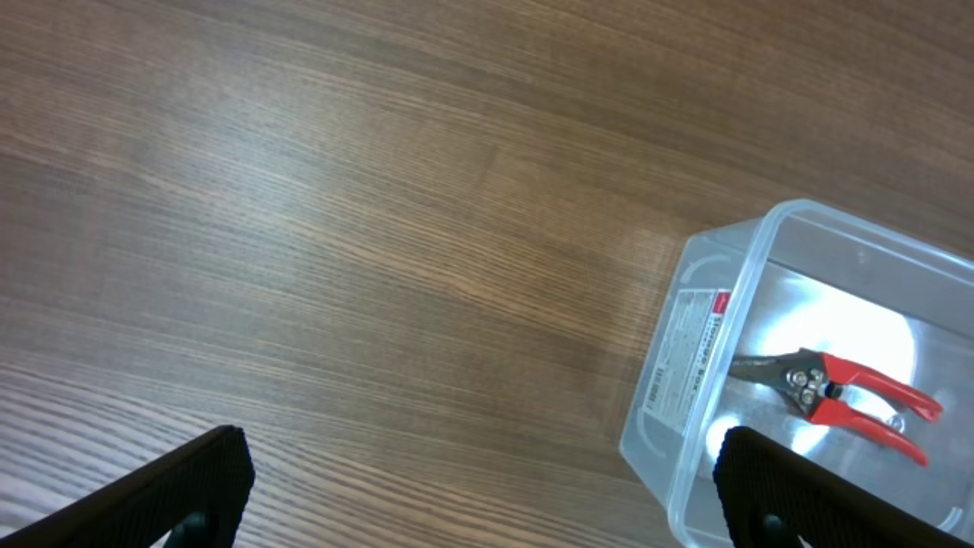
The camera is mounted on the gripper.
The arm's lateral step to align the jaws with the container at 802,279 is 227 mm right.
Measured against the claw, the pliers at 807,373 lies right.
